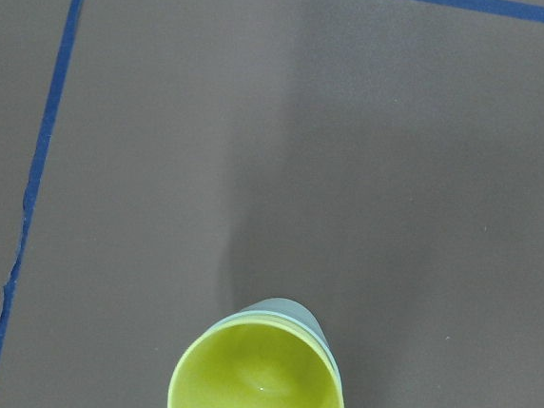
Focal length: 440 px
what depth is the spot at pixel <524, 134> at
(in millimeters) 278 mm.
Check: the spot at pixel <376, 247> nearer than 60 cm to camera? Yes.
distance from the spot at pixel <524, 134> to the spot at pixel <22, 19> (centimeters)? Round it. 36 cm.
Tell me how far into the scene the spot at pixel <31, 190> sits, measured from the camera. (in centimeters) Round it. 32 cm.
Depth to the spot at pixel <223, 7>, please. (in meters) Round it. 0.30 m.
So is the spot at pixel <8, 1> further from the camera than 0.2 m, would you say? Yes.
